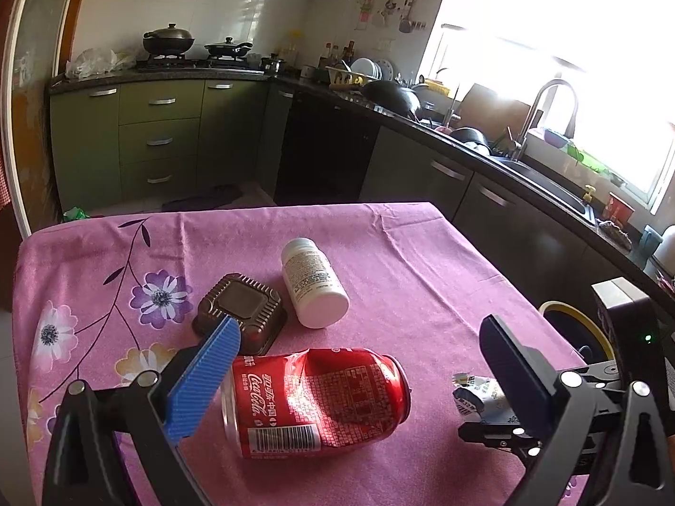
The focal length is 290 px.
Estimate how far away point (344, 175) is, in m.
1.21
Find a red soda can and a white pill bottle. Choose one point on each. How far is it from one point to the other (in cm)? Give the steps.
Red soda can: at (314, 400), depth ≈ 14.7 cm
White pill bottle: at (320, 299), depth ≈ 23.2 cm
Gap in the image plane ≈ 4.3 cm
Depth gap = 23.2 − 14.7 = 8.5 cm
Total distance = √(gap in the image plane² + depth gap²) = √(4.3² + 8.5²) = 9.5 cm
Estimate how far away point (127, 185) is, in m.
1.19
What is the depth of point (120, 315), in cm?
18.6
